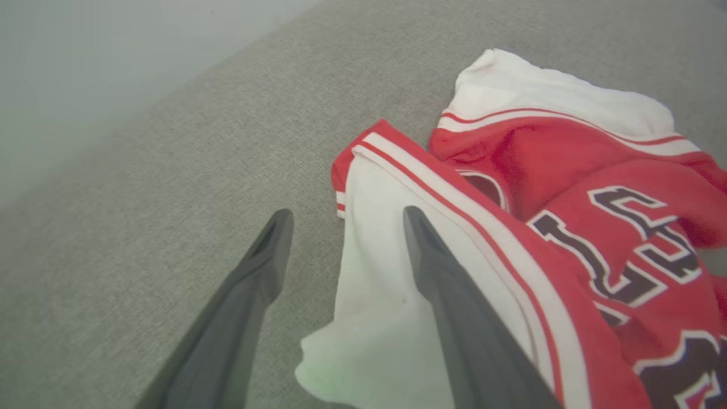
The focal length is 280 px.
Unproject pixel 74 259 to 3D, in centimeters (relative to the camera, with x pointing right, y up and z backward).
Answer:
(-18.6, -4.1, -17.2)

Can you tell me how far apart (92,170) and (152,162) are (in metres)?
0.056

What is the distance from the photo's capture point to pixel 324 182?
0.595 ft

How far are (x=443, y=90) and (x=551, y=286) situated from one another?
15.8 cm

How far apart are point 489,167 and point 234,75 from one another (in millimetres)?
231

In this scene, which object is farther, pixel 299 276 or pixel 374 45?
pixel 374 45

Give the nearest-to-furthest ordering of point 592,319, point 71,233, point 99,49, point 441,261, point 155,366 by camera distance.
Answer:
point 441,261 < point 592,319 < point 155,366 < point 71,233 < point 99,49

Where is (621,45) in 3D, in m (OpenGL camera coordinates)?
(0.234, 0.135, -0.235)

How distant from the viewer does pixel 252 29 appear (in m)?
0.422

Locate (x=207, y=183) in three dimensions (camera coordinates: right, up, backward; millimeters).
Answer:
(-105, 9, -189)

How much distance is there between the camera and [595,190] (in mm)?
128

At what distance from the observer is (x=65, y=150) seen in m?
0.339

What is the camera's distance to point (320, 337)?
4.38 inches

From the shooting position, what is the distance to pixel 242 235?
16.8 cm

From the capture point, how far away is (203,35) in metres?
0.377

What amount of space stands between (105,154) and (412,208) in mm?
259

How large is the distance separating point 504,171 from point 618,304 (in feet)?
0.254

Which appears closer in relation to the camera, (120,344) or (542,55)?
(120,344)

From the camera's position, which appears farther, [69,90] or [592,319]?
[69,90]

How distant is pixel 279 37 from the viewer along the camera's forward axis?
0.278 metres

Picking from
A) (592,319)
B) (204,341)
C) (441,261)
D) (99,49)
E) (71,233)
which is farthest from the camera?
(99,49)

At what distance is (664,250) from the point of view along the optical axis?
11.2 centimetres

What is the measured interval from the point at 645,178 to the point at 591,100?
3.35 inches
